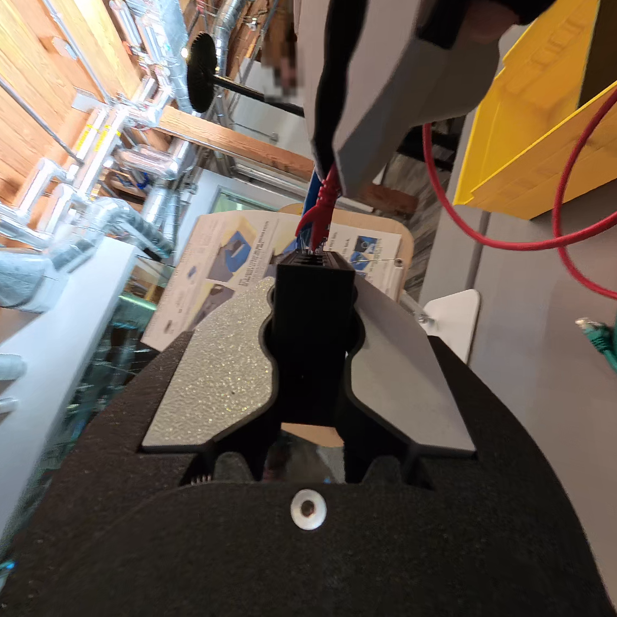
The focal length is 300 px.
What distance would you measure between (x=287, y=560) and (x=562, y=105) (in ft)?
1.946

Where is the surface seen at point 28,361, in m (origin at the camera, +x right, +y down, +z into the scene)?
(-2.242, 0.424, 2.445)

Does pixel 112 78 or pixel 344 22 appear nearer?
pixel 344 22

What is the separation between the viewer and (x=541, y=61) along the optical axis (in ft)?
1.232

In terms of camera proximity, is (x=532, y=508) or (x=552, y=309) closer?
(x=532, y=508)

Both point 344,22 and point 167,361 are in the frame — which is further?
point 344,22

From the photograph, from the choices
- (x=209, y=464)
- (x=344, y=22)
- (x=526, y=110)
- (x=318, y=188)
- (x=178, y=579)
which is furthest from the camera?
(x=526, y=110)

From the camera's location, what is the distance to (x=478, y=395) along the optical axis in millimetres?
75

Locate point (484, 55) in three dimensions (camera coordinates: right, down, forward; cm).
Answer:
(6.1, -8.7, 10.0)

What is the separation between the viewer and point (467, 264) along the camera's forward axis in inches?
19.97

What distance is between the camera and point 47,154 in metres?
2.688

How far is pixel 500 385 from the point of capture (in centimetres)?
35.4

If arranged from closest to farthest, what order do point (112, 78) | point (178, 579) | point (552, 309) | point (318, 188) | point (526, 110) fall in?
point (178, 579) → point (318, 188) → point (552, 309) → point (526, 110) → point (112, 78)

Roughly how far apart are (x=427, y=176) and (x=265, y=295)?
3463 mm

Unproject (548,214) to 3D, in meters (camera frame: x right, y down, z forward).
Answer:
(0.301, -0.117, 0.366)

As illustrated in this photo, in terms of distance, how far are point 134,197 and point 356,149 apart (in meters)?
4.687

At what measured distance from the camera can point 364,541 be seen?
47 mm

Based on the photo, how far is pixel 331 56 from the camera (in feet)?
0.348

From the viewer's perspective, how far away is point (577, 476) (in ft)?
0.813

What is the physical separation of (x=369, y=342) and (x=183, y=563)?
0.064m

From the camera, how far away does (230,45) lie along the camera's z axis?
435.4 centimetres

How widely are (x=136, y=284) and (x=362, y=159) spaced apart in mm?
4337

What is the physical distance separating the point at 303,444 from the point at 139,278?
3305 mm
